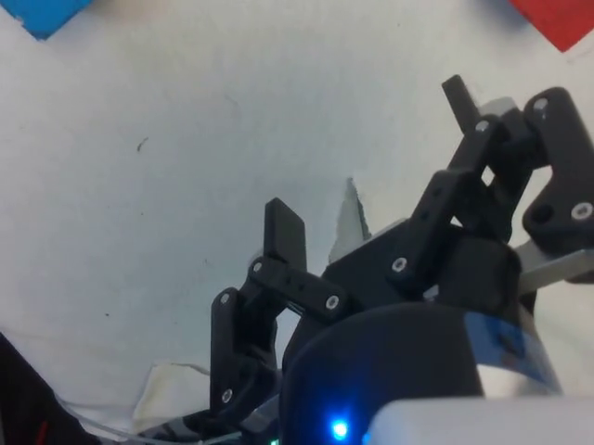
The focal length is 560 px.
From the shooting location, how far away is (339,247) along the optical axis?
1.566 ft

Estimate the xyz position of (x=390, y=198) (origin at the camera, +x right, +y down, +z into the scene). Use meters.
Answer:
(0.072, -0.026, 0.441)

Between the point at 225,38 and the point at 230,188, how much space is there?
12.1cm

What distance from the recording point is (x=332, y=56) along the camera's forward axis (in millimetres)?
362

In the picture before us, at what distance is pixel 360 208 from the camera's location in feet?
1.462

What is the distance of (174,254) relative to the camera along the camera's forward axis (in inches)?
19.36

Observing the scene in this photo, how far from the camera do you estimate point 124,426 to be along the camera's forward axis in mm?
686

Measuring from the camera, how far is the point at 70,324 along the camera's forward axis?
565mm

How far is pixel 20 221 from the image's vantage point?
470mm

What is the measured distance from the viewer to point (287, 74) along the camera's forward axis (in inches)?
14.63

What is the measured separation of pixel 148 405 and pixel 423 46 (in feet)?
1.611

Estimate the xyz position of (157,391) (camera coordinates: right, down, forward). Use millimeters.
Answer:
(-156, 176, 628)

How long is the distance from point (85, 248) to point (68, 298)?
2.93 inches

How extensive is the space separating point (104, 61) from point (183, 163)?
0.090 metres

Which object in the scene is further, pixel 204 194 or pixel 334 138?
pixel 204 194

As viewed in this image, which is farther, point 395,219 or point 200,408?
point 200,408

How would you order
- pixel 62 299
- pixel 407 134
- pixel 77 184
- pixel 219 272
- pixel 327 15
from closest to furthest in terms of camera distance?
pixel 327 15
pixel 407 134
pixel 77 184
pixel 219 272
pixel 62 299

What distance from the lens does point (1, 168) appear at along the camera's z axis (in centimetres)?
43.2

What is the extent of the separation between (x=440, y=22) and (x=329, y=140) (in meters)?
0.107

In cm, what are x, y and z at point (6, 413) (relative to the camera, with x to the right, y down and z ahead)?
(-45.8, 28.3, 89.2)

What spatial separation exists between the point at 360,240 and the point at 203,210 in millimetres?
132

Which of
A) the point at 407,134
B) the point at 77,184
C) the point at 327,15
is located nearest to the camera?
the point at 327,15

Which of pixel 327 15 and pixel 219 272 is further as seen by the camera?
pixel 219 272
